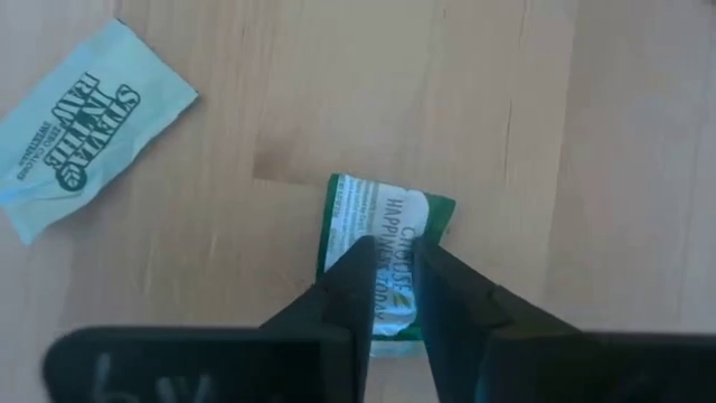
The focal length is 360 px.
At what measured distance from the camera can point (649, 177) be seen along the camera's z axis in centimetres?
10.8

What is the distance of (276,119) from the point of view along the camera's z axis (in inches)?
3.84

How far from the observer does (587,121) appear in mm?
107

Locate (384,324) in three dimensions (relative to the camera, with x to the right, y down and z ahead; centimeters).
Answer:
(0.7, 3.2, 9.7)

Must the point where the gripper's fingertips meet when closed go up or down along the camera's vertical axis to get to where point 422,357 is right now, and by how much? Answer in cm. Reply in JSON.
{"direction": "down", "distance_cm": 2.5}

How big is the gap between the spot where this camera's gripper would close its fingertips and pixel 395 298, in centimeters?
1.3

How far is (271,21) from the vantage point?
0.10m

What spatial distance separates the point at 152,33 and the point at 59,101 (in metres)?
0.03

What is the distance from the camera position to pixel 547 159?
10.6cm

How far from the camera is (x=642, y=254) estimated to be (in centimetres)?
10.8

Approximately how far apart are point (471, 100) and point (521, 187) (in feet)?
0.09

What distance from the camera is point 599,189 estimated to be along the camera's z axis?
107 millimetres

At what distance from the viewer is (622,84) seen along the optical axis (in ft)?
0.35

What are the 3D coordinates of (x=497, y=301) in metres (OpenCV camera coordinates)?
(0.025, 0.018, 0.068)

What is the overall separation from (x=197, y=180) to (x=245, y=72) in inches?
1.24

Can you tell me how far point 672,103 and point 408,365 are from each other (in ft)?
0.36

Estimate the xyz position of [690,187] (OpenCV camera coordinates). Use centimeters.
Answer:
(9.9, -0.4, 10.8)

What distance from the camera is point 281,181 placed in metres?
0.10

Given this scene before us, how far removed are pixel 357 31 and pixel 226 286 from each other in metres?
0.08

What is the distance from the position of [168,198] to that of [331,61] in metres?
0.06

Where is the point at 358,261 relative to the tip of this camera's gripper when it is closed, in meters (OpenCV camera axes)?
(-0.011, -0.005, -0.024)

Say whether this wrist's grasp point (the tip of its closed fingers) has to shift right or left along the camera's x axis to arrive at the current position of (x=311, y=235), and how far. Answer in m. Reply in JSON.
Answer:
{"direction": "left", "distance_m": 0.024}
